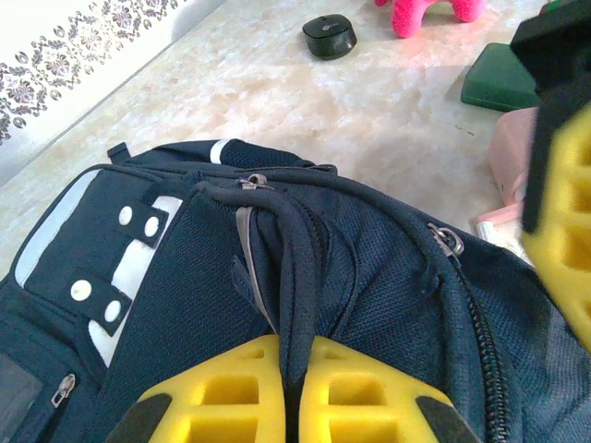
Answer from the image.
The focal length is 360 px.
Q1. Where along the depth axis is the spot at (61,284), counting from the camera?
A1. 25.7 cm.

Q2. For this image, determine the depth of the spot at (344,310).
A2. 10.2 cm.

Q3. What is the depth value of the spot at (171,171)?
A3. 26.3 cm.

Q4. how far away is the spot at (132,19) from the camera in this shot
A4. 53.9 cm.

